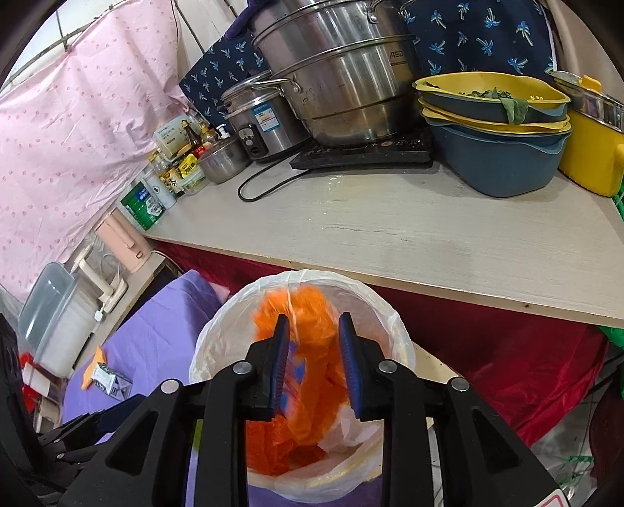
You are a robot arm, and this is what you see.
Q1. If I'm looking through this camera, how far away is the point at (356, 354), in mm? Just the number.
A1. 84

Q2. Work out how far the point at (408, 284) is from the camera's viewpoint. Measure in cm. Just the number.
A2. 22.4

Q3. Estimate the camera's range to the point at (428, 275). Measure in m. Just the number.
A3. 0.217

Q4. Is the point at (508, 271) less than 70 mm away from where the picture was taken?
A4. No

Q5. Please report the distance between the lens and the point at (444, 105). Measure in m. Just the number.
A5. 0.203

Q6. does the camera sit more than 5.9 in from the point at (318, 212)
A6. Yes

